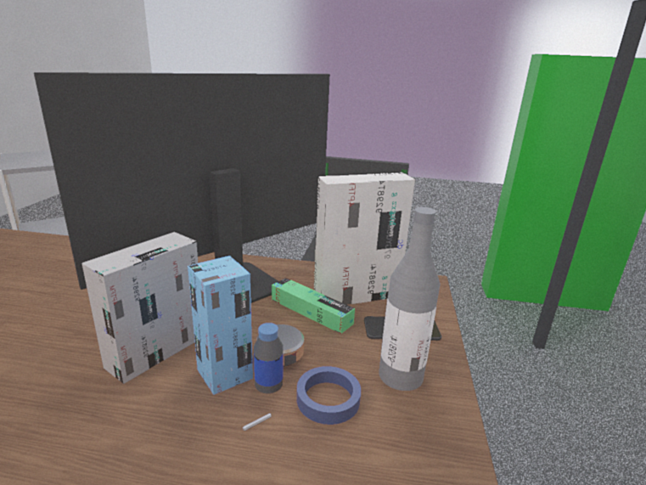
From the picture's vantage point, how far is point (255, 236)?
0.976m

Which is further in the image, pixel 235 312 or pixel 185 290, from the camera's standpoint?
pixel 185 290

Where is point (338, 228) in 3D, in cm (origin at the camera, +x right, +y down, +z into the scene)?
(3.1, -2.7, 85.4)

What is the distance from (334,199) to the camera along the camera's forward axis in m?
0.825

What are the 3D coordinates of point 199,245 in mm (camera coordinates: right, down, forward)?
(-257, 5, 881)

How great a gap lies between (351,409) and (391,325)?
0.140 meters

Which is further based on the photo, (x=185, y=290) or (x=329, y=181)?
(x=329, y=181)

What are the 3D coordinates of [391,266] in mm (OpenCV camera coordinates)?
(150, 52, 934)

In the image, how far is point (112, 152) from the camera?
71.0 centimetres

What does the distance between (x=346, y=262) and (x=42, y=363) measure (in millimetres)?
580

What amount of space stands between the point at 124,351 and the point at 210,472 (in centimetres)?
24.2

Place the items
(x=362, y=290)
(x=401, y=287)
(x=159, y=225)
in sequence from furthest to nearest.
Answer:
(x=362, y=290), (x=159, y=225), (x=401, y=287)

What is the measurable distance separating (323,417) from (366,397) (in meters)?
0.091

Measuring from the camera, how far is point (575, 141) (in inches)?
85.34

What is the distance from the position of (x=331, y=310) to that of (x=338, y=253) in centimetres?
11.8

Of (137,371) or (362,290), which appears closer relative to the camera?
(137,371)

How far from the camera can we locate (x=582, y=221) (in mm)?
1866

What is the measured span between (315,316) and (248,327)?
0.227m

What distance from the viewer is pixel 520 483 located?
4.766 ft

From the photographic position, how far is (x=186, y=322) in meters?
0.762

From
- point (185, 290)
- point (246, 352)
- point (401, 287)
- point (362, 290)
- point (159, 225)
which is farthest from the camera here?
point (362, 290)

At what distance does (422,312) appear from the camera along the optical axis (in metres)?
0.644

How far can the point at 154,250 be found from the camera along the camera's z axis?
2.263ft
